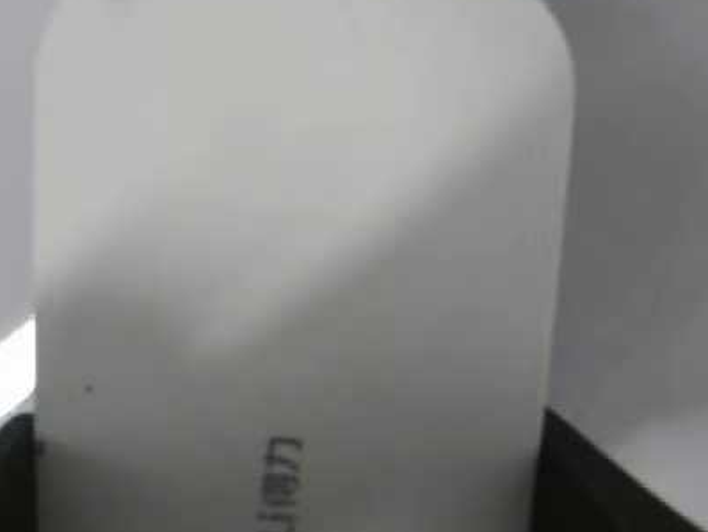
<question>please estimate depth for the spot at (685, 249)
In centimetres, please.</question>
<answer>14.8 centimeters</answer>
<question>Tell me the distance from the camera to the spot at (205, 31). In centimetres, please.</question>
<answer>9.5 centimeters</answer>
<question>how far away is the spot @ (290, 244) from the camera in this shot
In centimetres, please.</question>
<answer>9.8 centimeters</answer>
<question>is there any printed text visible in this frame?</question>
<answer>Yes, there's dark printing near the bottom of the frame.</answer>
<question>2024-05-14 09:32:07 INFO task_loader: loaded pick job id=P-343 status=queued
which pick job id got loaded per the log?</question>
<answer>P-343</answer>
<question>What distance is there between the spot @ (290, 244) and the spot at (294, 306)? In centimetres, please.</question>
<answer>0.7 centimeters</answer>
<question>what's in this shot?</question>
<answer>A blurry close-up of a pale, round-cornered object with dark Chinese lettering on it, against a grey background with dark shapes at the lower edges.</answer>
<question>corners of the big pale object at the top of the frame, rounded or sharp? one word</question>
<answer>Rounded</answer>
